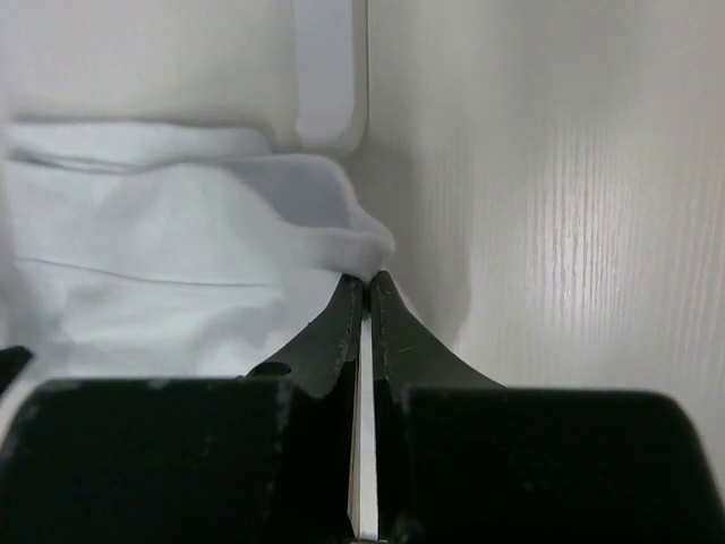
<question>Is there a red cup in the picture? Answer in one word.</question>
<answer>No</answer>
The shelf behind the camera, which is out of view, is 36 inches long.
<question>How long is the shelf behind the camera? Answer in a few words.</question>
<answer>36 inches</answer>
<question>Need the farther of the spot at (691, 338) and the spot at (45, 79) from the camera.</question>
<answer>The spot at (45, 79).</answer>
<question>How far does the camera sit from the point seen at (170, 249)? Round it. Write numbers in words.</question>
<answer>Twenty-seven centimetres.</answer>
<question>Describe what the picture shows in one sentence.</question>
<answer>A black two-jawed gripper is at the edge of a folded white cloth lying on a pale surface, with a white rounded bar at the top.</answer>
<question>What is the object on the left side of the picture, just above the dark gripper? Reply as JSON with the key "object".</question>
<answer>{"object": "white cloth"}</answer>
